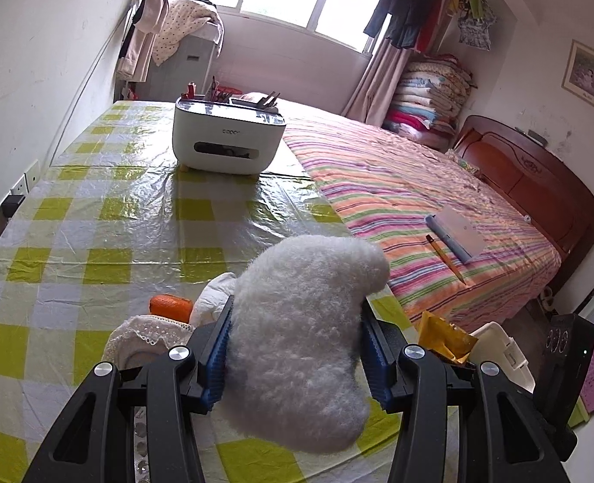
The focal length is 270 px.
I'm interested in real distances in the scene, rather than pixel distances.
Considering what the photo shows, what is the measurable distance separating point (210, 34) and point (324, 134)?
1378mm

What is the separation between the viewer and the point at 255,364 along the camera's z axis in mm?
81

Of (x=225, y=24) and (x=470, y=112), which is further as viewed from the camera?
(x=470, y=112)

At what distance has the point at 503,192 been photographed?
1.728 metres

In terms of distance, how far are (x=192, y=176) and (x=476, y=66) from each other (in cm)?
313.4

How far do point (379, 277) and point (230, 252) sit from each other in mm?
248

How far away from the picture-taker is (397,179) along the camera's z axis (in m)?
0.780

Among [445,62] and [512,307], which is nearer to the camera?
[512,307]

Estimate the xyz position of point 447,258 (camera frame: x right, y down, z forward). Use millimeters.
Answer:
(304, 35, 476)

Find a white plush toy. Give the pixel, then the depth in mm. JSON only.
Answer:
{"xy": [302, 343], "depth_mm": 85}

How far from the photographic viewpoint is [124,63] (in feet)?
3.251

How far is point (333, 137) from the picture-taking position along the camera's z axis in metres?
0.940

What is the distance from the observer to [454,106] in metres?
2.206

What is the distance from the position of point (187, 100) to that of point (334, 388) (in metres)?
0.503

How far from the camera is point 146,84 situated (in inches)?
56.91

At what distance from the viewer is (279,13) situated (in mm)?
1875

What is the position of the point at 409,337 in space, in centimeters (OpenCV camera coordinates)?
(14.3, 12.2, 30.1)

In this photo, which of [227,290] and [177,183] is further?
[177,183]
